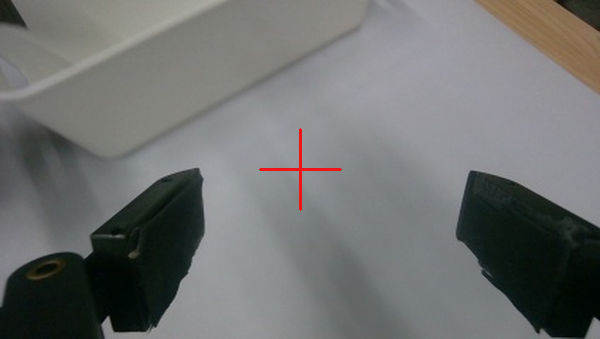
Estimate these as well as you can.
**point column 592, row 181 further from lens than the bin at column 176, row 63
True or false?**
true

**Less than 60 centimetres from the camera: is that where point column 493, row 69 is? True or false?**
true

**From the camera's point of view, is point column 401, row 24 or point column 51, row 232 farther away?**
point column 401, row 24

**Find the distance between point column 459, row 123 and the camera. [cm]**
~25.7 centimetres

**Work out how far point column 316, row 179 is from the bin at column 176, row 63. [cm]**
~12.6 centimetres

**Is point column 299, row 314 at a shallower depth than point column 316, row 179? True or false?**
true

